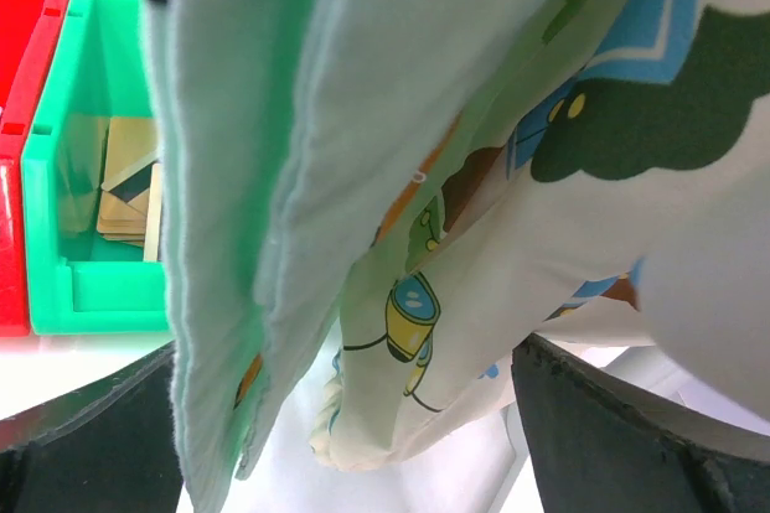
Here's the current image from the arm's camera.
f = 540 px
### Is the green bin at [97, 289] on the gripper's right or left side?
left

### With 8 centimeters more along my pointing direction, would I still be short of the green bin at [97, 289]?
nope

